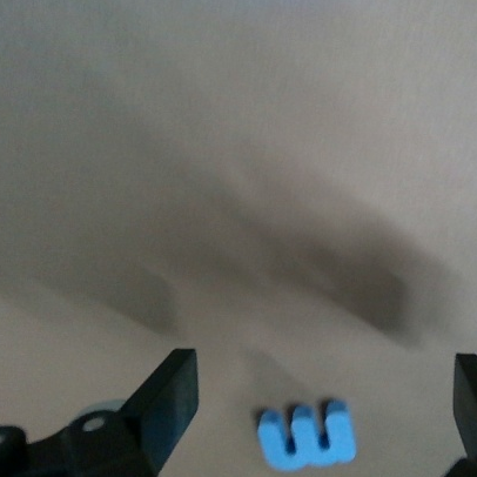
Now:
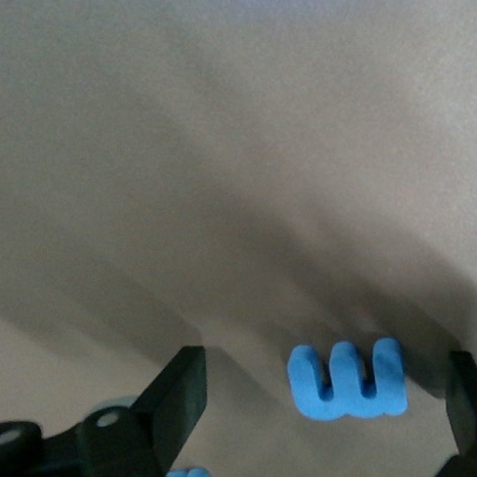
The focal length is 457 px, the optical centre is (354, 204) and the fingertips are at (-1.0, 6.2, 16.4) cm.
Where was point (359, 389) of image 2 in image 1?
[317, 442]
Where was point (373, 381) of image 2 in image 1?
[327, 435]
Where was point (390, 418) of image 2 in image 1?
[342, 465]
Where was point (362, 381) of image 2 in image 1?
[319, 435]
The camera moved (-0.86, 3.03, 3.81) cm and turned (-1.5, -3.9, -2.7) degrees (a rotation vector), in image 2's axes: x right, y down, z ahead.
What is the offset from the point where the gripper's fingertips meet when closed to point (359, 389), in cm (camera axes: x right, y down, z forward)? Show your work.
In image 1: (317, 442)
Lens distortion: small
Corrected for the turn = (317, 442) rotated by (1.5, 3.9, 2.7) degrees = (338, 425)
Shift in y = 425 - 389 = 36 px
Pixels from centre = 425 - 204 = 221 px
Depth = (focal length × move down - pixels from centre × move ahead) / shift = (457 × 3.03 - 221 × 3.81) / 36 = (1384.71 - 842.01) / 36 = 542.7 / 36 = 15.1 cm
Right of the camera = (x - centre x) × depth / focal length = (359 - 354) × 15.1 / 457 = 0.2 cm
Down from the camera = (y - centre y) × depth / focal length = (389 - 204) × 15.1 / 457 = 6.1 cm
From the fingertips = (right, down, depth) - fingertips = (0.2, 6.1, 15.1) - (-1.0, 6.2, 16.4) = (1.2, -0.1, -1.3) cm
Is that point where the fingertips would close? yes
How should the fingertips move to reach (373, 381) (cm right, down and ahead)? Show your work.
In image 1: (327, 435)
Lens distortion: small
Corrected for the turn = (327, 435) rotated by (1.5, 3.9, 2.7) degrees = (348, 419)
Shift in y = 419 - 381 = 38 px
Pixels from centre = 419 - 204 = 215 px
Depth = (focal length × move down - pixels from centre × move ahead) / shift = (457 × 3.03 - 215 × 3.81) / 38 = (1384.71 - 819.15) / 38 = 565.56 / 38 = 14.9 cm
Right of the camera = (x - centre x) × depth / focal length = (373 - 354) × 14.9 / 457 = 0.6 cm
Down from the camera = (y - centre y) × depth / focal length = (381 - 204) × 14.9 / 457 = 5.8 cm
From the fingertips = (right, down, depth) - fingertips = (0.6, 5.8, 14.9) - (-1.0, 6.2, 16.4) = (1.6, -0.4, -1.5) cm
Is that point where the fingertips would close? yes
